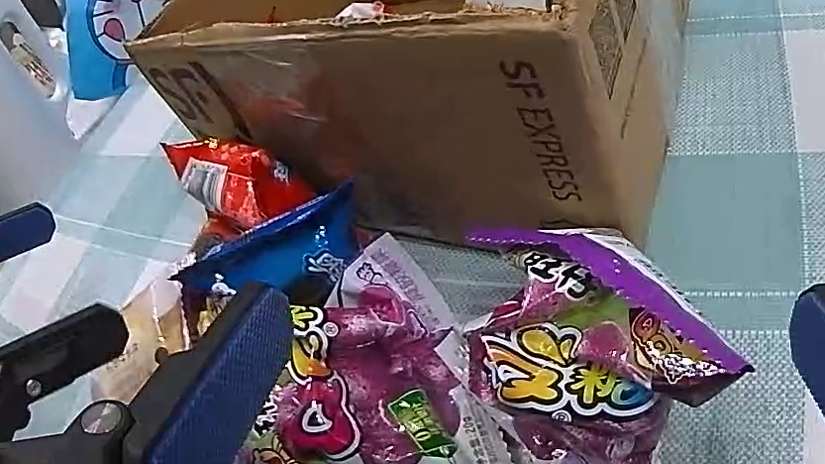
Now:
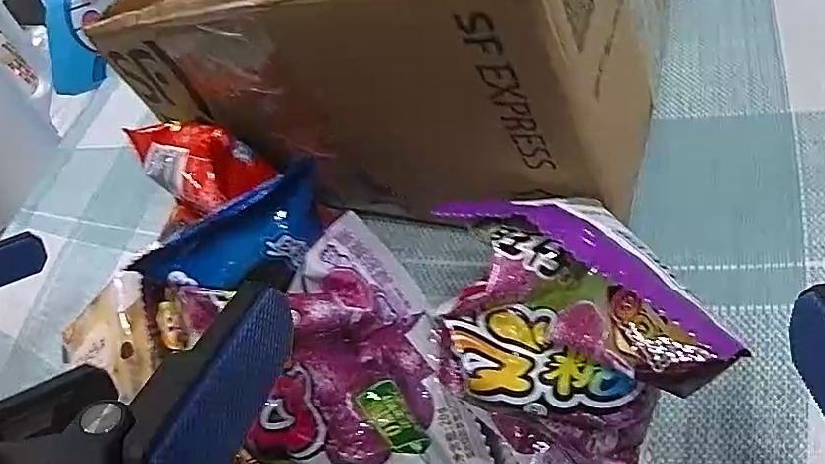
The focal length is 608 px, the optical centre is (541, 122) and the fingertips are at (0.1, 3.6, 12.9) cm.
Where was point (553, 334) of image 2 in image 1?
[578, 350]
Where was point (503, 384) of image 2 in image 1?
[533, 393]
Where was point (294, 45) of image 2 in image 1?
[340, 77]
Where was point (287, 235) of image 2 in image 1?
[327, 253]
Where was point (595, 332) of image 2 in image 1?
[618, 349]
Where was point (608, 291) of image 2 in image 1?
[630, 313]
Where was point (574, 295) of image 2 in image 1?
[599, 316]
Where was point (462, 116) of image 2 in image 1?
[498, 151]
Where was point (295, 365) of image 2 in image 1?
[333, 373]
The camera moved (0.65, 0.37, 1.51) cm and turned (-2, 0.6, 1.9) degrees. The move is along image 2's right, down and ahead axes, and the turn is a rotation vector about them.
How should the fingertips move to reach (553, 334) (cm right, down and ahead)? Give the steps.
Match in image 1: (578, 350)
Lens distortion: too large to triangulate
Depth by eye ≈ 11.6 cm
Right of the camera ≈ 0.2 cm
Down from the camera ≈ 4.2 cm
Offset = (right, down, depth) - fingertips = (0.2, 4.2, 11.6) - (0.1, 3.6, 12.9) = (0.1, 0.6, -1.3) cm
Would the fingertips close on that exact spot? yes
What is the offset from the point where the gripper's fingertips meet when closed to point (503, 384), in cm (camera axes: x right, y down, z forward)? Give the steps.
Match in image 1: (533, 393)
Lens distortion: too large to triangulate
Depth by eye ≈ 11.4 cm
Right of the camera ≈ -0.8 cm
Down from the camera ≈ 5.2 cm
Offset = (right, down, depth) - fingertips = (-0.8, 5.2, 11.4) - (0.1, 3.6, 12.9) = (-0.9, 1.6, -1.5) cm
Would the fingertips close on that exact spot? maybe
